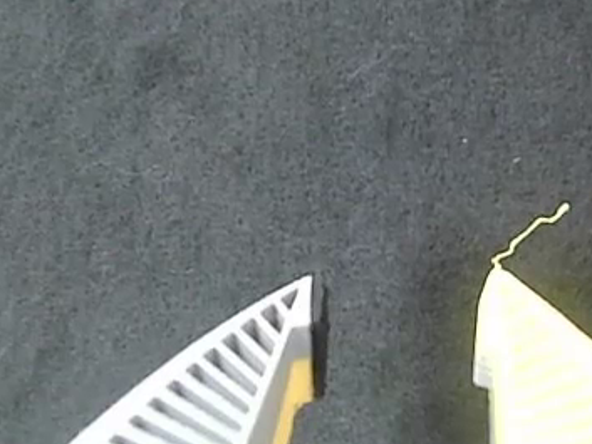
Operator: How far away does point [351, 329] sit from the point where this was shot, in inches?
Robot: around 5.9 in
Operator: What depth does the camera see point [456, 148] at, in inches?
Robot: around 5.8 in
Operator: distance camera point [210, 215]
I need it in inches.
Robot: around 6.4 in
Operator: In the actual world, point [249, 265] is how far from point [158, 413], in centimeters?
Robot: around 6.1 cm
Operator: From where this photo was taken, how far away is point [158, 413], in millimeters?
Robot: around 100 mm
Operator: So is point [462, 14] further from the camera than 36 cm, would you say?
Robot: no
